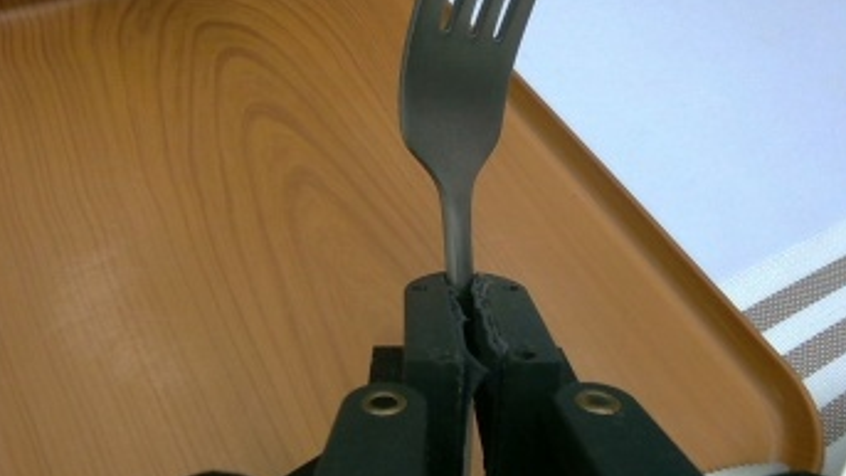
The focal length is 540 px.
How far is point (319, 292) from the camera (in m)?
0.21
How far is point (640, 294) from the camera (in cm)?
22.0
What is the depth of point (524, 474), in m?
0.08
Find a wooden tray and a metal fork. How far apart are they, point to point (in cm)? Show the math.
Wooden tray: pixel (171, 208), depth ≈ 22.5 cm
Metal fork: pixel (464, 33), depth ≈ 9.6 cm
Offset across the image ≈ 11.3 cm
Depth offset = 22.5 - 9.6 = 12.9 cm
Total distance = √(offset across the image² + depth offset²) = √(11.3² + 12.9²) = 17.1 cm
